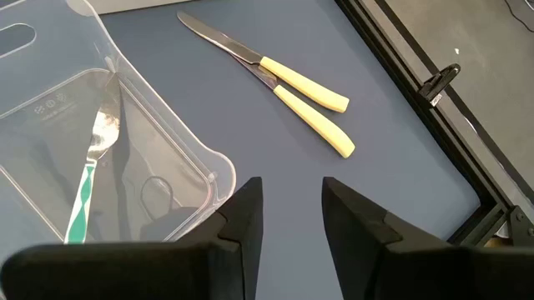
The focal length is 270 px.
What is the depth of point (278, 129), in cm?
29.4
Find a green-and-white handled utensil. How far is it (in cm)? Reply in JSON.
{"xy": [106, 125], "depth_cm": 25.1}
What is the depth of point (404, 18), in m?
1.613
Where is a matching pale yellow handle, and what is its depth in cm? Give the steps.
Position in the image: (318, 92)
Edges: (260, 63), (346, 107)
Span in the image = √((346 - 260)² + (107 - 63)²) = 97 px
Physical span ≈ 10.9 cm
Depth = focal length · physical span / span in the image = 270 · 10.9 / 97 = 30.3 cm
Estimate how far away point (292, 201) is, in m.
0.274
